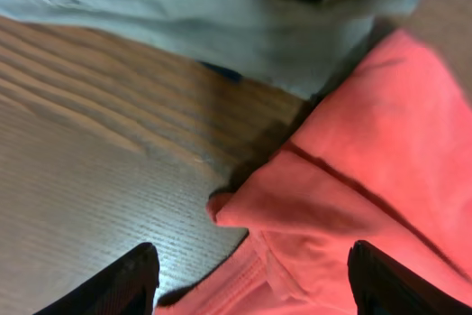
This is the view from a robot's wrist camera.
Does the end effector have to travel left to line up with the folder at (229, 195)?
I'd need a view that shows the folder, and this one doesn't.
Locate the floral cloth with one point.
The camera can't see the floral cloth from here.
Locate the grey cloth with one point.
(233, 26)
